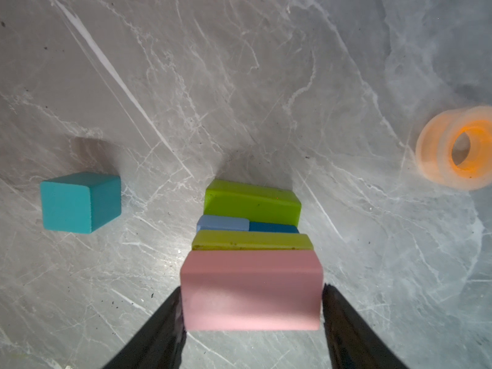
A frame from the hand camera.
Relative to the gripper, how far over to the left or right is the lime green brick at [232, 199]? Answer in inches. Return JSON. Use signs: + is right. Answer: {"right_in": -0.5}
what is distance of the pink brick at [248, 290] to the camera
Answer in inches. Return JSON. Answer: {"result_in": 3.4}
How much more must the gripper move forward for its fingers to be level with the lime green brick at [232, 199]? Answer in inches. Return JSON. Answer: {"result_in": 1.9}
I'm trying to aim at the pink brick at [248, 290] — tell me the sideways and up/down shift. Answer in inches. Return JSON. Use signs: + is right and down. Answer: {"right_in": -0.1, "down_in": -0.4}
